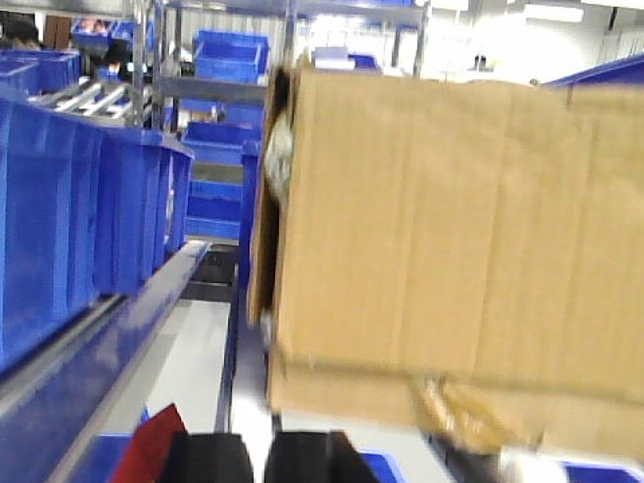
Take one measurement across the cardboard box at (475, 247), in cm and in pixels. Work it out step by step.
Physical size ≈ 16.4 cm
Edges: (467, 400), (484, 83)
Apparent size = √((484 − 467)² + (400 − 83)²) = 317 px
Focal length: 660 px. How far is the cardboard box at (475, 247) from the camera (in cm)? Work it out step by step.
Depth = focal length × physical size / apparent size = 660 × 16.4 / 317 = 34.1 cm
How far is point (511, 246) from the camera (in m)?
0.338
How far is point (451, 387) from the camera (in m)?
0.356
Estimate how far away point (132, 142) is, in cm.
65.6
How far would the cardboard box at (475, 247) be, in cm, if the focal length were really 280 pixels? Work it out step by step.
Depth = focal length × physical size / apparent size = 280 × 16.4 / 317 = 14.5 cm
